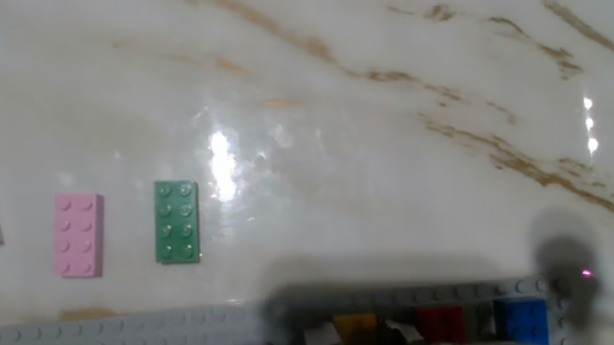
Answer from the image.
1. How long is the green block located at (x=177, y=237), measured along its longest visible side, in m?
Somewhere around 0.032m.
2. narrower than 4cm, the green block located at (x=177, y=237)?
yes
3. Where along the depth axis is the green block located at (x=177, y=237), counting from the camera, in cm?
The green block located at (x=177, y=237) sits about 21.3cm away.
